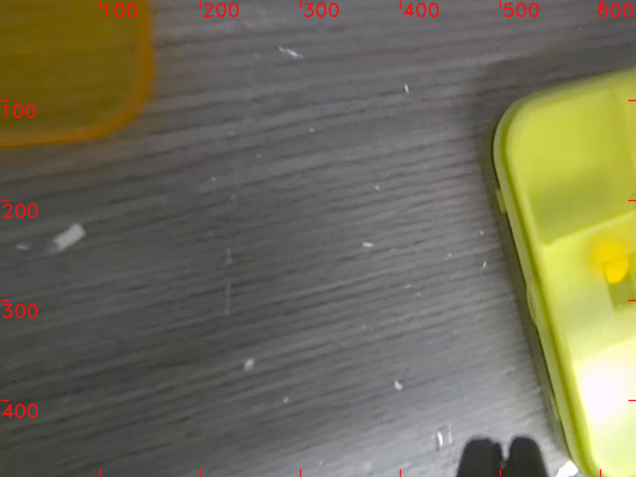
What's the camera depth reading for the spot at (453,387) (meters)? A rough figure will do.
Its depth is about 0.16 m.
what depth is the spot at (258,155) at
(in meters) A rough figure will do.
Looks like 0.15 m.
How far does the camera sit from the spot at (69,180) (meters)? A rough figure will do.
It's about 0.15 m away.
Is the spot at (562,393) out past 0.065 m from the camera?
Yes.
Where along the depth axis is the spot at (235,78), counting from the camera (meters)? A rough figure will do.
The depth is 0.15 m.
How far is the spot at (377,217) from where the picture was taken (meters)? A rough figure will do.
About 0.16 m.
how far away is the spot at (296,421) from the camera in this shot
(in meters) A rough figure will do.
0.16 m from the camera.
